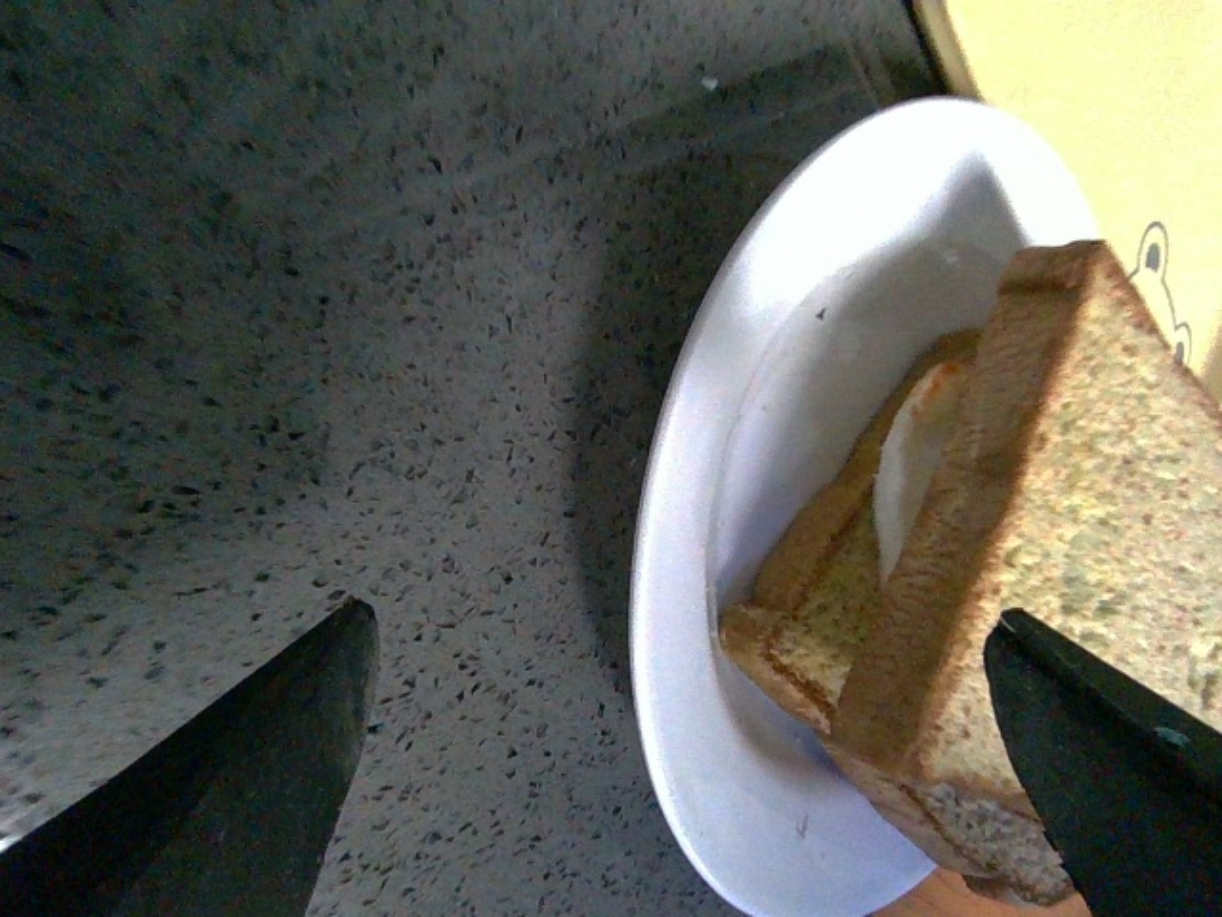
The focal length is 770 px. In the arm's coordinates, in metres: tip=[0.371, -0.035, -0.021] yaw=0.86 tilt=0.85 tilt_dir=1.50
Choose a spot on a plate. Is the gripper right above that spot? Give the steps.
Plate: at (671, 574)
Going straight down, the gripper lands at: (461, 568)
Error right in the image ≈ 0.028 m
Error up in the image ≈ 0.001 m
Image right, in the arm's axes = (cos(yaw), sin(yaw)) = (cos(0.86), sin(0.86)) = (0.652, 0.758)
Image up, in the arm's axes = (-sin(yaw), cos(yaw)) = (-0.758, 0.652)
Move = error right × image right + error up × image up = 0.028 × (0.652, 0.758) + 0.001 × (-0.758, 0.652) = (0.017, 0.022) m
Goal = tip + move = (0.371, -0.035) + (0.017, 0.022) = (0.388, -0.013) m
Length of the move = √(0.017² + 0.022²) = 0.028 m
Lined up (within 0.02 m)? 0.028 ≥ 0.02, so no
